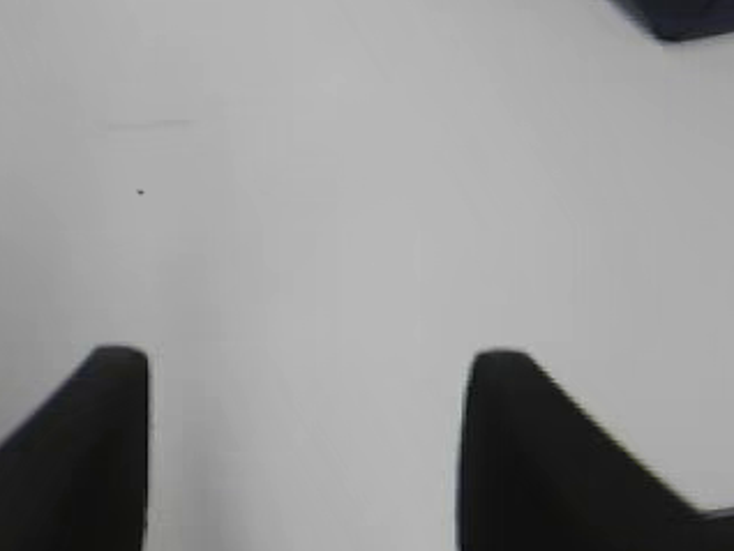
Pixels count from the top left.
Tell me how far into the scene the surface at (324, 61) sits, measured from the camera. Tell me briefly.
40.6 centimeters, roughly.
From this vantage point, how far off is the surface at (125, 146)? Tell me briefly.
It's about 38.6 centimeters away.
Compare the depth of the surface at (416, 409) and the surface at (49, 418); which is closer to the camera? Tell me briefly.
The surface at (49, 418) is in front.
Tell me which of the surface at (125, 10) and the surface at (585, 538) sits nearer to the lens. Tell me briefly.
The surface at (585, 538) is nearer.
